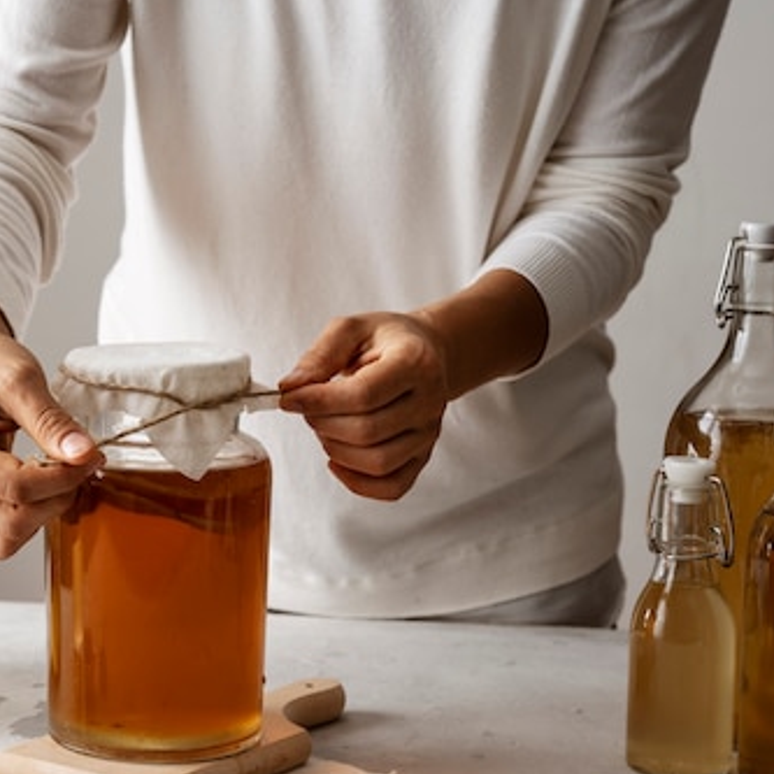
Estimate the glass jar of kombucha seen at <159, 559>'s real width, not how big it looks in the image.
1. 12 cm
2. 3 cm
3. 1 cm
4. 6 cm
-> 1. 12 cm
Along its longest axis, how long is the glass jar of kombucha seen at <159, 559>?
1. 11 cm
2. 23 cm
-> 2. 23 cm
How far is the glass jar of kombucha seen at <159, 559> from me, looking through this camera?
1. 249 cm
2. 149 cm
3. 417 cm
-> 2. 149 cm
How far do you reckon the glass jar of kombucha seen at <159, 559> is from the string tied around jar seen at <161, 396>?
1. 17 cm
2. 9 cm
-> 2. 9 cm
